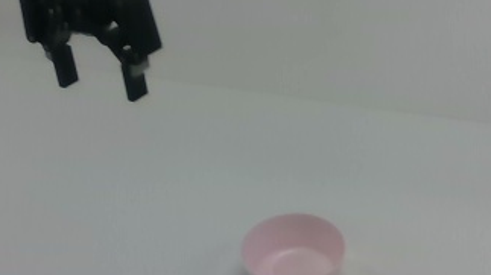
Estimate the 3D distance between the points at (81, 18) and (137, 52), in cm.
6.1
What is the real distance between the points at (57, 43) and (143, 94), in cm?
10.1
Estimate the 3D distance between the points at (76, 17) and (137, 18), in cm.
6.1
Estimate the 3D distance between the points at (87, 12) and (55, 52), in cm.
8.5
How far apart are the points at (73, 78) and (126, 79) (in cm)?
9.4
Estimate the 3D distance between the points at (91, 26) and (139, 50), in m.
0.051
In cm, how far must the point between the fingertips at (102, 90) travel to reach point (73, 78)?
4.4
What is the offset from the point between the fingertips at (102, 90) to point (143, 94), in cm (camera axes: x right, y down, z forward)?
4.0, 0.5, -3.0
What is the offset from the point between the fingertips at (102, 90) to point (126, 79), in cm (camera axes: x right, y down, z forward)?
2.6, -0.7, -4.7
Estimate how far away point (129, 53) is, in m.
0.802
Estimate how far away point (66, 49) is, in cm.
87.7
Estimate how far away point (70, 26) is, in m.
0.832
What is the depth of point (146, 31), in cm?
79.8
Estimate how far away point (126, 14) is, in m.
0.774
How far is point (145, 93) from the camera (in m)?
0.834
